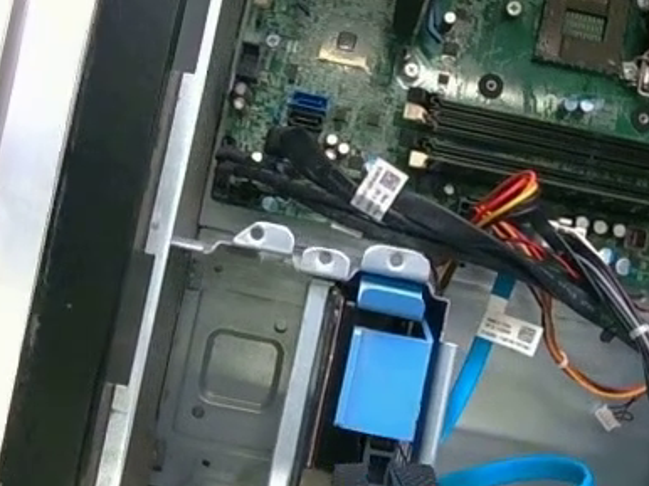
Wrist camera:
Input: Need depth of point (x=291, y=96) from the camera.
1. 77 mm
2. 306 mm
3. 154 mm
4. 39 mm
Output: 2. 306 mm
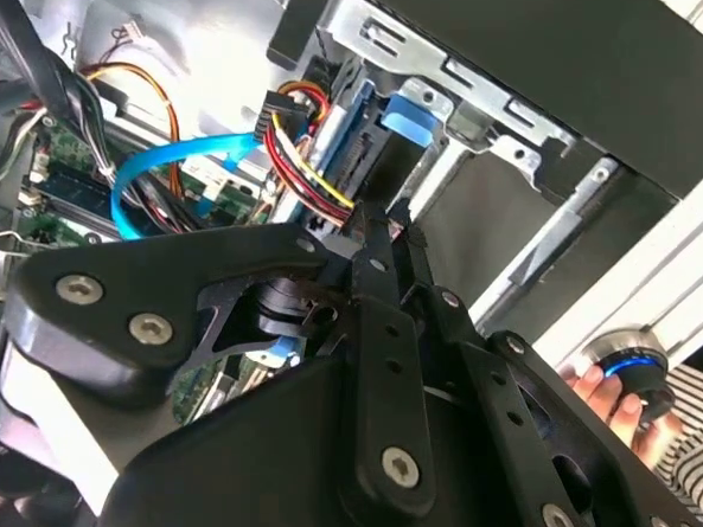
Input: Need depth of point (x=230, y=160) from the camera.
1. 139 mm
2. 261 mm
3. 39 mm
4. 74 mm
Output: 2. 261 mm
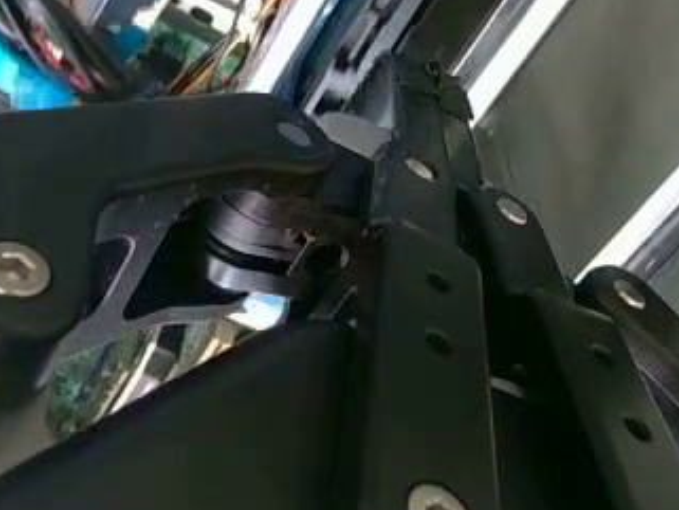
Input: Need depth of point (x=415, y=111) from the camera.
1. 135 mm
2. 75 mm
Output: 1. 135 mm
